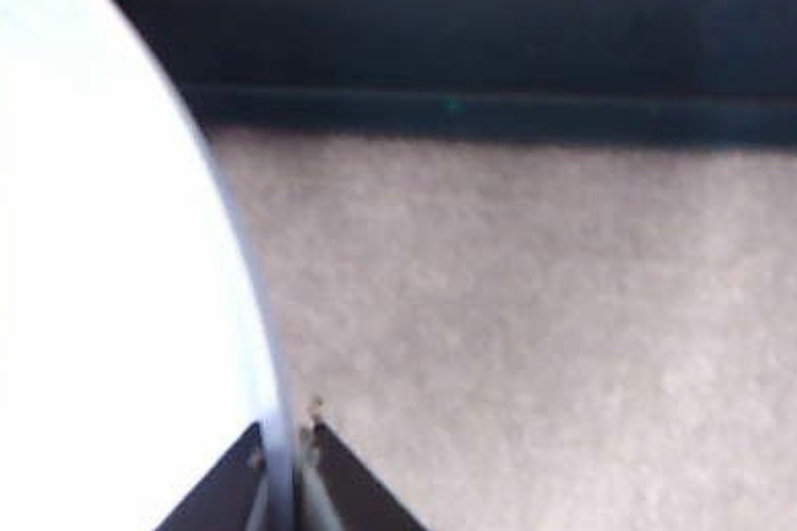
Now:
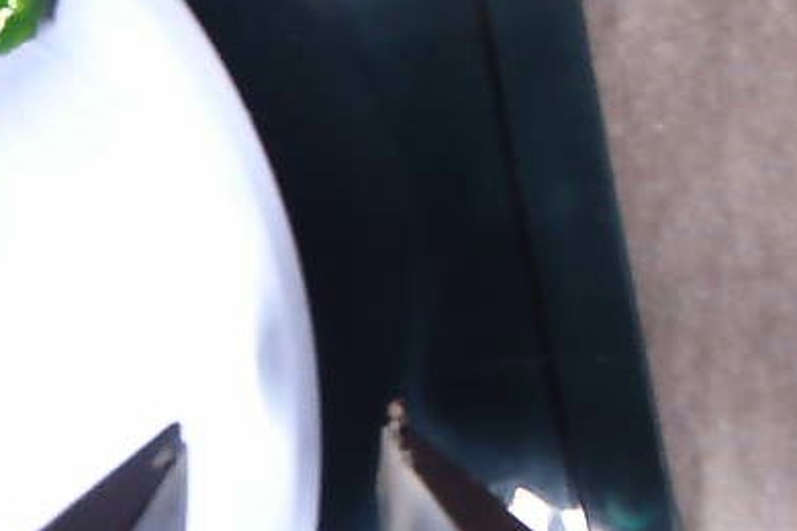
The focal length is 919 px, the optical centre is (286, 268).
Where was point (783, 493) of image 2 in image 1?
out of view
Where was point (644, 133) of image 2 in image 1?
out of view
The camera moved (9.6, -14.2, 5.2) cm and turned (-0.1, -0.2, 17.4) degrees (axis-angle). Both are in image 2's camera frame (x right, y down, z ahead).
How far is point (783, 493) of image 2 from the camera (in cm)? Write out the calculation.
In image 1: out of view, so can't triangulate
Depth by eye ~ 13.0 cm
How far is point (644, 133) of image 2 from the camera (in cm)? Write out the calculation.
In image 1: out of view, so can't triangulate
Depth by eye ~ 13.2 cm
